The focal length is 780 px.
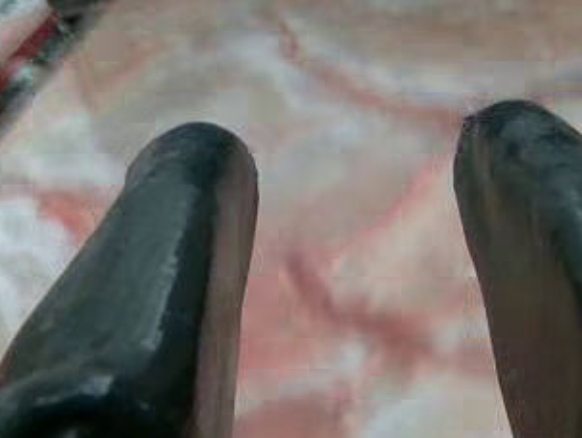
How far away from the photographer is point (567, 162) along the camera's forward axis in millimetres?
76

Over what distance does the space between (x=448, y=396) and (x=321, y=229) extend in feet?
0.36

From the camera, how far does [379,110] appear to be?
0.42 metres

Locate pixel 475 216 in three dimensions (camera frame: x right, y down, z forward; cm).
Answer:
(2.3, 0.0, 9.6)

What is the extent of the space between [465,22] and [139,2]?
0.38 meters

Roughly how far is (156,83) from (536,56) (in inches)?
9.79

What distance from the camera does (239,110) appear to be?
45.7 cm

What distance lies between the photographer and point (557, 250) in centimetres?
6.7

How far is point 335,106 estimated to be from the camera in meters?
0.44

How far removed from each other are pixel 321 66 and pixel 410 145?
0.493 feet

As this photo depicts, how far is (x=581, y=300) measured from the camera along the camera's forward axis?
63mm

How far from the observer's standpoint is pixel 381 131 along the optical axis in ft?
1.29

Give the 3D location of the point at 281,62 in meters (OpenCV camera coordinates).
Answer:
(-0.006, -0.106, 0.529)

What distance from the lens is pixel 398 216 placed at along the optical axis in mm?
316

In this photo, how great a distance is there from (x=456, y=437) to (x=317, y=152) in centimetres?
20.1

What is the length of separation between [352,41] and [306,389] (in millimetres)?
362

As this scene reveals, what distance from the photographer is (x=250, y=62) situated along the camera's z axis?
54.1 cm

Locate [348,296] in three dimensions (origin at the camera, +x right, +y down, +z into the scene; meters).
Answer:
(0.021, 0.028, 0.273)
